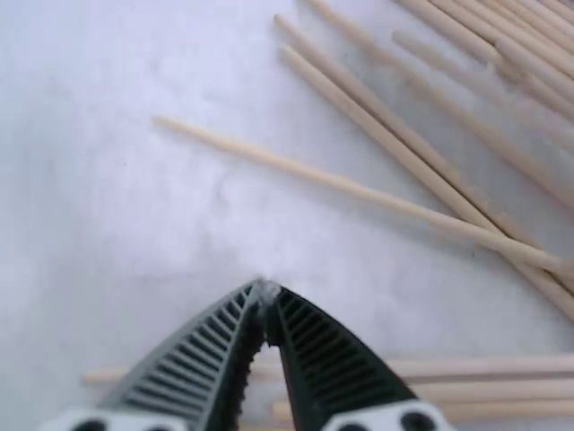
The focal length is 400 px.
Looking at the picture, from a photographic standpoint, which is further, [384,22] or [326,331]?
[384,22]

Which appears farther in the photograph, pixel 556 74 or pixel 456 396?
pixel 556 74

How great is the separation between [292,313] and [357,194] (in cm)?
5.5

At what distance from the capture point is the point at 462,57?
0.165 metres

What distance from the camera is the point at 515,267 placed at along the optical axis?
0.462ft

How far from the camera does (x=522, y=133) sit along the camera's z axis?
15.4 centimetres

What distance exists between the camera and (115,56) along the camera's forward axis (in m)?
0.166

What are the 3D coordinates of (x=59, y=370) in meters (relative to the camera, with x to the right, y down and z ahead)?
(-0.075, 0.051, 0.134)

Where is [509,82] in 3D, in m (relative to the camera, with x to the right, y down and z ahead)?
(0.089, -0.053, 0.162)

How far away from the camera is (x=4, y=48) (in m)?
0.167

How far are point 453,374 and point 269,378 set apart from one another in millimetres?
60

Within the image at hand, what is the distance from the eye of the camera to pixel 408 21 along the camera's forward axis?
170mm

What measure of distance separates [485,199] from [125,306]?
132mm

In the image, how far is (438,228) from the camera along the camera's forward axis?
144mm

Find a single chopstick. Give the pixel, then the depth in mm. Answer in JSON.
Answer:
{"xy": [359, 191], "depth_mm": 150}

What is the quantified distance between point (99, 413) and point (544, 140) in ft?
0.544

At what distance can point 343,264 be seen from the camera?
14.2 centimetres
